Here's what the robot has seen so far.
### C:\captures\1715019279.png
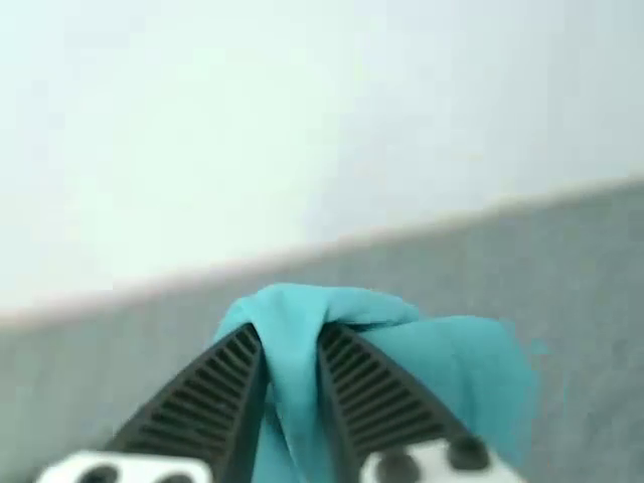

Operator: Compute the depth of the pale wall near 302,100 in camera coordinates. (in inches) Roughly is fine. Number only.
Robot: 16
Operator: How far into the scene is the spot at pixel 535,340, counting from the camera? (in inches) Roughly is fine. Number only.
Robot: 18
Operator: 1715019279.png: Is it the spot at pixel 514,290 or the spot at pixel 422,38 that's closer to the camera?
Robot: spot at pixel 422,38
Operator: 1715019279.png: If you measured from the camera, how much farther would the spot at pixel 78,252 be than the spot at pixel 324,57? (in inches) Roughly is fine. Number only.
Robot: 3
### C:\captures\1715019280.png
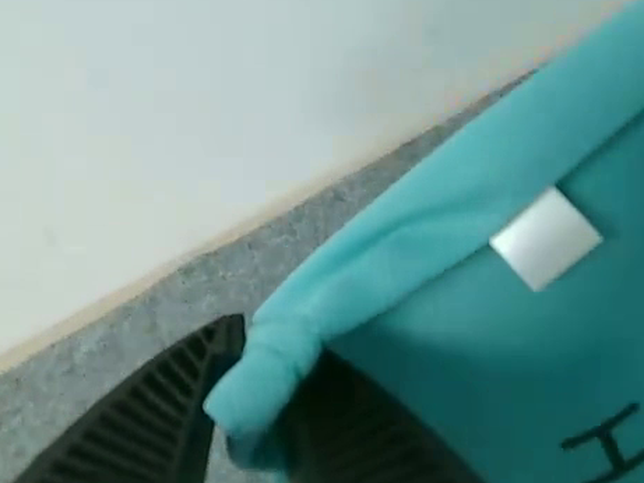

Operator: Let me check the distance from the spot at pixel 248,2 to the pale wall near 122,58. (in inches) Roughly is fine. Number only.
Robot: 2
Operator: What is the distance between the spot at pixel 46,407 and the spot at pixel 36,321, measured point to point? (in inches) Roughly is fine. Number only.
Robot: 2
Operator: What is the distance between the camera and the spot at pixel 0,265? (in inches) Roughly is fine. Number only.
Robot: 13
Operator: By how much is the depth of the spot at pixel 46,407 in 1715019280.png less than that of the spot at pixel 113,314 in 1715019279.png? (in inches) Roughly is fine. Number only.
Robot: 7
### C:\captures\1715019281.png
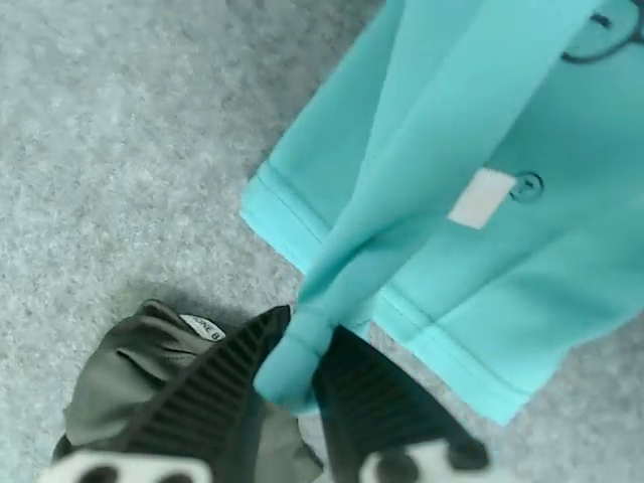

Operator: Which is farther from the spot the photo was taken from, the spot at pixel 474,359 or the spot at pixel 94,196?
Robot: spot at pixel 94,196
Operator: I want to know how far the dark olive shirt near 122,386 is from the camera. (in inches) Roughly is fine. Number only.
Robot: 8
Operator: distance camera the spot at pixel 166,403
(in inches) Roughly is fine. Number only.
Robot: 4
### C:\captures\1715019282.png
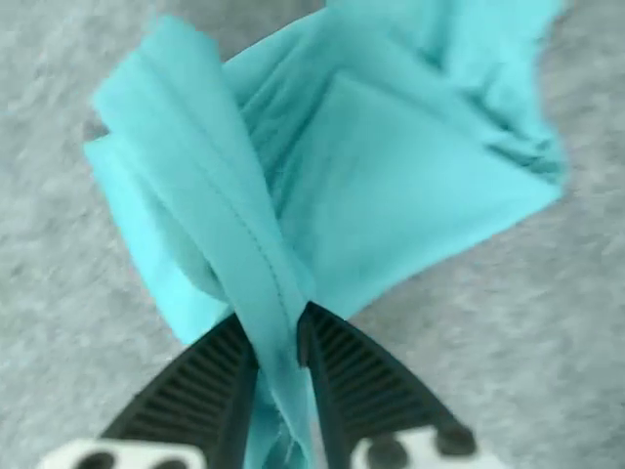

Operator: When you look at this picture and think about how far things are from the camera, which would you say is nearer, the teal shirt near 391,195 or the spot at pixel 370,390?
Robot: spot at pixel 370,390
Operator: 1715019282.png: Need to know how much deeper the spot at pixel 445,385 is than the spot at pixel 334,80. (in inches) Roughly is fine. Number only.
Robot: 2
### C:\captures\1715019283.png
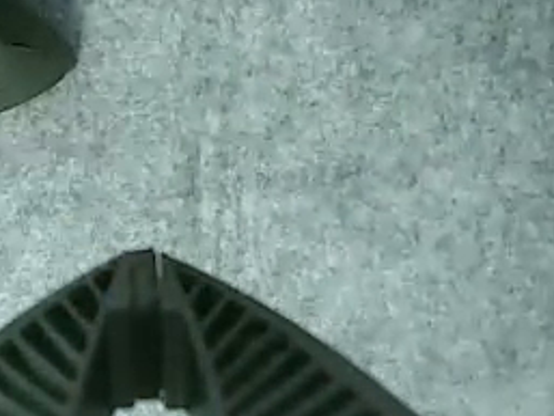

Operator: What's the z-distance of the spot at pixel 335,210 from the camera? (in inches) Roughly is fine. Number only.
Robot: 11
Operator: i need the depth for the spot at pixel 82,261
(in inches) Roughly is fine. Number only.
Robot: 11
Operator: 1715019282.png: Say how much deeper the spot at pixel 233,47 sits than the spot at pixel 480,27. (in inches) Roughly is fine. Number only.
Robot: 1
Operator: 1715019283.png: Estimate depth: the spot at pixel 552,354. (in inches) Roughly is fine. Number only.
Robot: 11
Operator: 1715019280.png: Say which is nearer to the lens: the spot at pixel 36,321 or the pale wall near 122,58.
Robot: pale wall near 122,58
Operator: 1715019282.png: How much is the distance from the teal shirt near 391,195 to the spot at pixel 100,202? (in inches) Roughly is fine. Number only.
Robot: 5
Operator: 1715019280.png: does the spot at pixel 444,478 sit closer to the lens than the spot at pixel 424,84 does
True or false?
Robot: True.
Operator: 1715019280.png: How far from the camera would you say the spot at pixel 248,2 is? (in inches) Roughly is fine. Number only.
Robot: 10
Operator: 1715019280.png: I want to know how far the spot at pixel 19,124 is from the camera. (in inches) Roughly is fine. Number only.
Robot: 10
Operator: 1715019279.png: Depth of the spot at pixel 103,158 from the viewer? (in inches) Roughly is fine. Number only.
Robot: 16
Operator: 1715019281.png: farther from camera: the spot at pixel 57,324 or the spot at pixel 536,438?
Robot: spot at pixel 57,324
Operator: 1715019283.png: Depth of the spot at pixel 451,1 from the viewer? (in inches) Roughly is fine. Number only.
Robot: 10
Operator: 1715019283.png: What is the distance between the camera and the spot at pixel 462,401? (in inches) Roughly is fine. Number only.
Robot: 11
